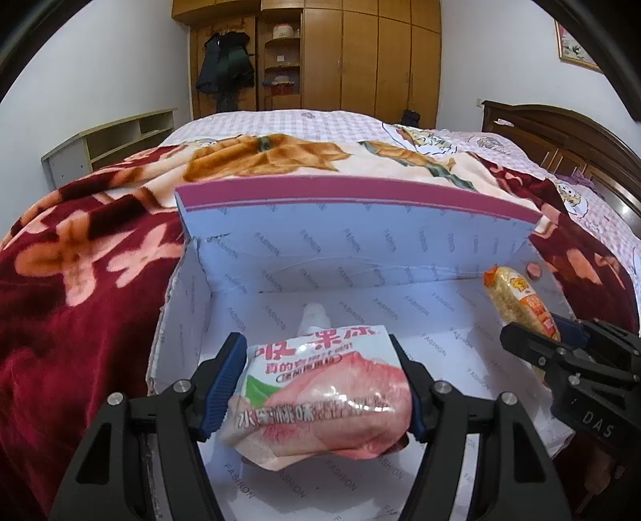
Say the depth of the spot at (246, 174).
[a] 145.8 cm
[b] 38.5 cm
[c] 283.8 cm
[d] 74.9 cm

[b] 38.5 cm

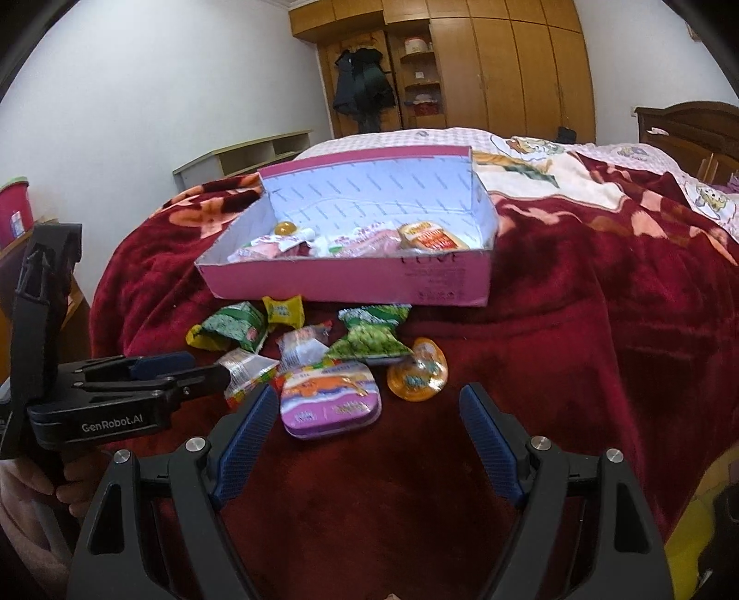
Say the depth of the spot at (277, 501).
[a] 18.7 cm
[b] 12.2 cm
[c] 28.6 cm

[b] 12.2 cm

